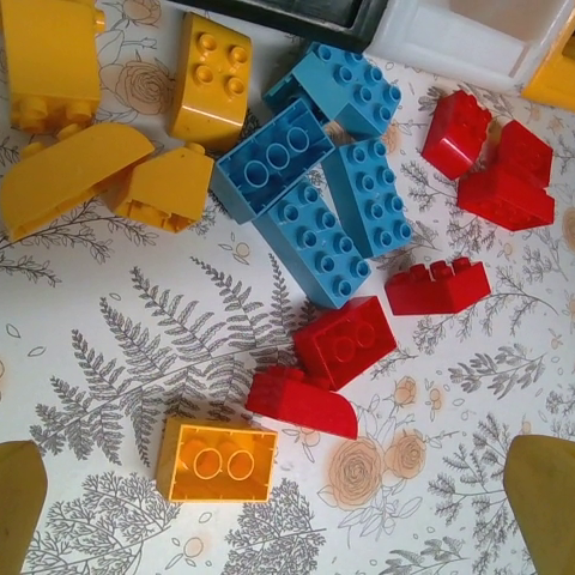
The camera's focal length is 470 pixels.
Which direction, right or left, would a robot push the orange-yellow brick at <53, 71> to get it to the orange-yellow lego at <216, 54>?

right

Which vertical direction in the frame moves the gripper away from the orange-yellow brick at <53, 71>?

down

